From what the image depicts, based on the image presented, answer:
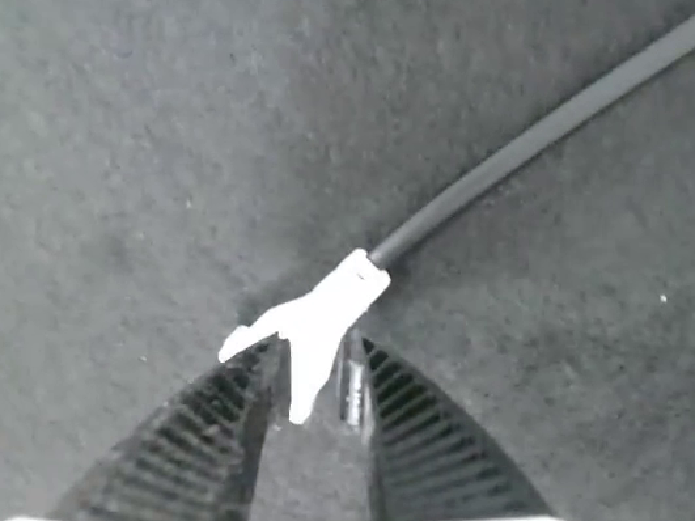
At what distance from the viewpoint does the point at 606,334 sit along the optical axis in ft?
0.423

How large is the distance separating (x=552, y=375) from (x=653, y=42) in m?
0.070

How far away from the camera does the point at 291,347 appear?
12.6 cm

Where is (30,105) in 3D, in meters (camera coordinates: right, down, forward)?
(-0.072, -0.035, 0.134)

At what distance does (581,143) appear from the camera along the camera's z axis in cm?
11.6

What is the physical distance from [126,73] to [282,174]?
3.9 centimetres

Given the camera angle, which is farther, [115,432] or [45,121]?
[115,432]

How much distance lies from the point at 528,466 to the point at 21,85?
0.147m

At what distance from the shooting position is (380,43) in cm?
11.6

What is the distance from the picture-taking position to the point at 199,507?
83mm

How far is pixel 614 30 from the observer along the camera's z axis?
10.9 centimetres

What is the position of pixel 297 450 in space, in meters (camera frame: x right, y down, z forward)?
(-0.013, 0.050, 0.156)

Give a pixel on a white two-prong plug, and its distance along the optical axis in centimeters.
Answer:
(314,321), 12.7 centimeters

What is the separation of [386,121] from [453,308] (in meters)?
0.044

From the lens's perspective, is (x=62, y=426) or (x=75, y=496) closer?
(x=75, y=496)

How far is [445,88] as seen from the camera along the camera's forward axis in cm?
11.7

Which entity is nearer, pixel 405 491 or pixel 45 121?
pixel 405 491

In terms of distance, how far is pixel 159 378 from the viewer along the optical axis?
15.6cm
